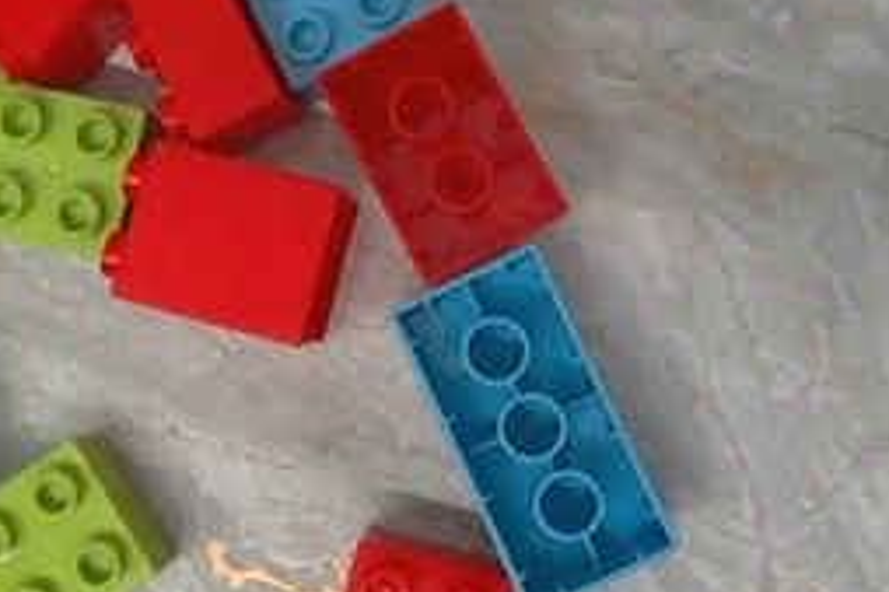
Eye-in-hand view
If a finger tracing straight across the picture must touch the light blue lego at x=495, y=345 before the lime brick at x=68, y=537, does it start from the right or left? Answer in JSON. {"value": "right"}
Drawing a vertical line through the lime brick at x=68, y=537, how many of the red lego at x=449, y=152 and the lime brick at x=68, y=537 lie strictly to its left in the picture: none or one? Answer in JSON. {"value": "none"}
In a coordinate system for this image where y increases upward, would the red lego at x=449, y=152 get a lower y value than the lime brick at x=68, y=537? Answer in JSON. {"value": "no"}
